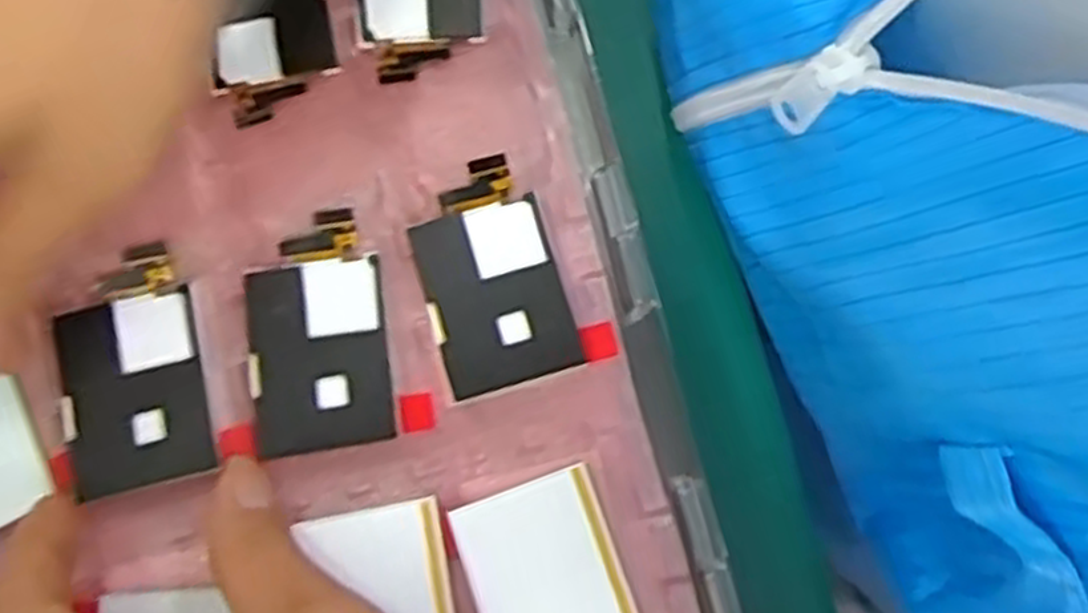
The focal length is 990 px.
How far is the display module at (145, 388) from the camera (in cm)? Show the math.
Opposite edges: (125, 253), (163, 483)
Real size ≈ 5.7 cm
Apparent size = √((163 - 125)² + (483 - 253)²) = 233 px
Depth = focal length × real size / apparent size = 990 × 5.7 / 233 = 24.2 cm
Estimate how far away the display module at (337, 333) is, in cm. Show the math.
Opposite edges: (334, 209), (334, 450)
Real size ≈ 6.0 cm
Apparent size = 450 - 209 = 241 px
Depth = focal length × real size / apparent size = 990 × 6.0 / 241 = 24.6 cm
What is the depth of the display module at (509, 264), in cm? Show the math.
Opposite edges: (472, 161), (539, 377)
Real size ≈ 5.8 cm
Apparent size = √((539 - 472)² + (377 - 161)²) = 226 px
Depth = focal length × real size / apparent size = 990 × 5.8 / 226 = 25.4 cm
